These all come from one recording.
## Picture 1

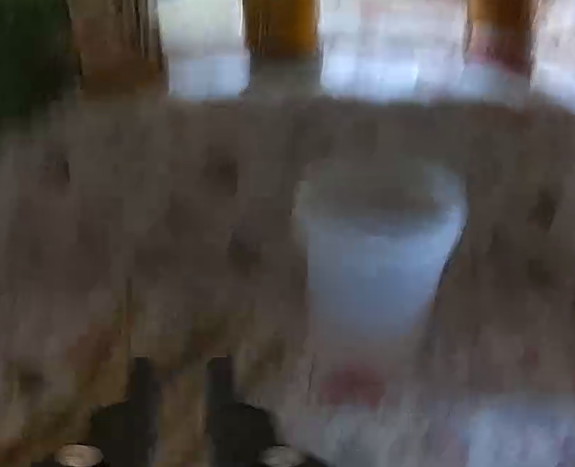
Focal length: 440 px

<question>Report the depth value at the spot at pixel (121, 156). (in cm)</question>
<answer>approximately 31.5 cm</answer>
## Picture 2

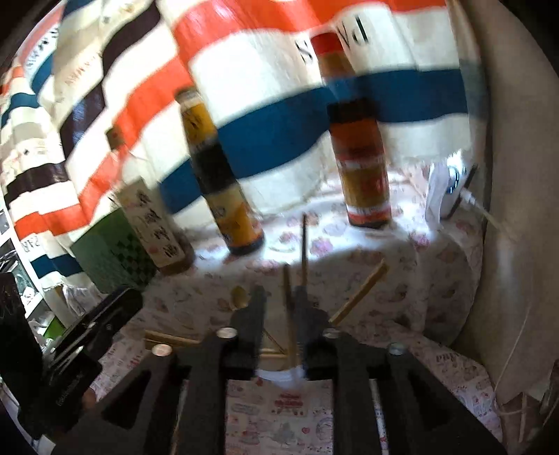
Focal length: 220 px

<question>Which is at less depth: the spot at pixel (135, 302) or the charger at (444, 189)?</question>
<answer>the spot at pixel (135, 302)</answer>
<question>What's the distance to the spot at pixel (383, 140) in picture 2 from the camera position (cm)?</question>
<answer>approximately 20.9 cm</answer>
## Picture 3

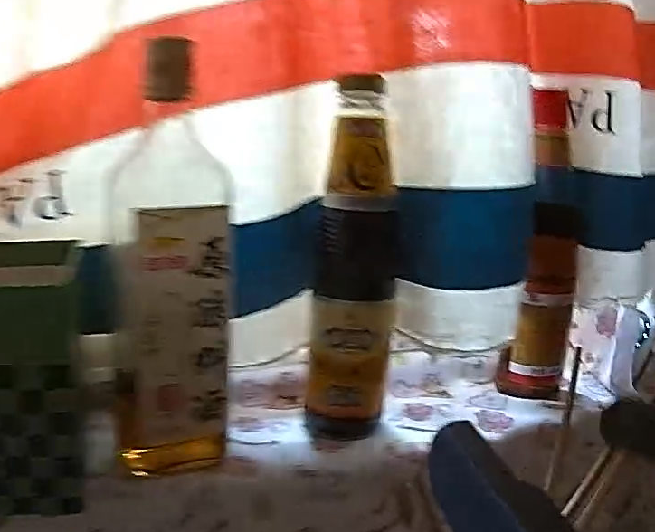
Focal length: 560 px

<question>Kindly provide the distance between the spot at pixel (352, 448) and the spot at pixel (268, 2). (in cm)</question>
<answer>approximately 29.9 cm</answer>
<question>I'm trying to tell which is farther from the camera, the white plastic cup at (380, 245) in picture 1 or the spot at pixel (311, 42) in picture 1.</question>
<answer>the spot at pixel (311, 42) in picture 1</answer>
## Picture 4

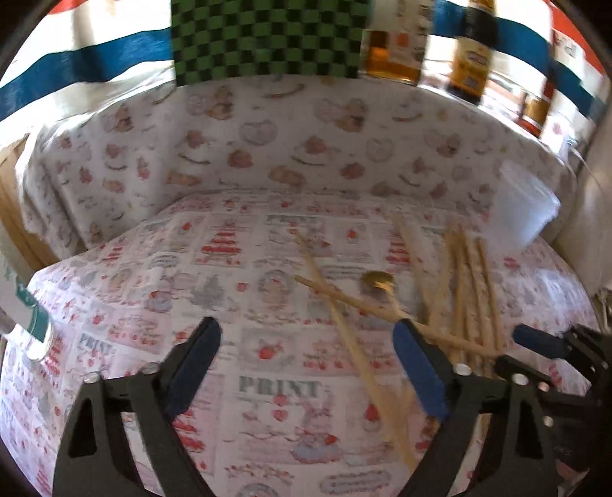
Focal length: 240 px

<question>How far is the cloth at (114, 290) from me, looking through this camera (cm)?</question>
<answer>approximately 17.9 cm</answer>
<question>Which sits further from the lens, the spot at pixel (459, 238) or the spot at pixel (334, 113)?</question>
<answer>the spot at pixel (459, 238)</answer>
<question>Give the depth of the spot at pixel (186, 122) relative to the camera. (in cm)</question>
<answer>approximately 19.7 cm</answer>
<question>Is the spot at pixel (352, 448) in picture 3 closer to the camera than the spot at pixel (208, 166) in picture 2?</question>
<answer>no</answer>
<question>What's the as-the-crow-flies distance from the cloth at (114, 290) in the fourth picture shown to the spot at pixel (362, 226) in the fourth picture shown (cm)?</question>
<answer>approximately 27.0 cm</answer>
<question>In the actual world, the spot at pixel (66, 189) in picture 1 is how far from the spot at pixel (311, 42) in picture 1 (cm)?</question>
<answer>approximately 22.8 cm</answer>
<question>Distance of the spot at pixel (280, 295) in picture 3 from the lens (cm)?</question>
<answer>approximately 38.3 cm</answer>
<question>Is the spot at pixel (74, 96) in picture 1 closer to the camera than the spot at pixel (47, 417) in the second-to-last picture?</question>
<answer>no</answer>
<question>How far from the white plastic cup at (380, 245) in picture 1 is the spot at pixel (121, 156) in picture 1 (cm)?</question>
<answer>approximately 20.8 cm</answer>
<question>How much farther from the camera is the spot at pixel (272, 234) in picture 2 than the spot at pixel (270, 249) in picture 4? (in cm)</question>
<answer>11.1 cm</answer>
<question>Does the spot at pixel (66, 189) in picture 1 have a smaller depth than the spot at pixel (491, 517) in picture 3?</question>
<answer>no</answer>
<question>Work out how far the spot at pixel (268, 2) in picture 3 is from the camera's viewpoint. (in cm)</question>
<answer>approximately 32.5 cm</answer>
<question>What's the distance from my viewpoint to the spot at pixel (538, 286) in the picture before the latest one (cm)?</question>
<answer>approximately 43.8 cm</answer>
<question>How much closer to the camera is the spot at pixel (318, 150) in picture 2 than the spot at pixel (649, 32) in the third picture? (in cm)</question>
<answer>20.0 cm</answer>
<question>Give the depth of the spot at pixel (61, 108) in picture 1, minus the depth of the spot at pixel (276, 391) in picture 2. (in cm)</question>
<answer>6.1 cm</answer>
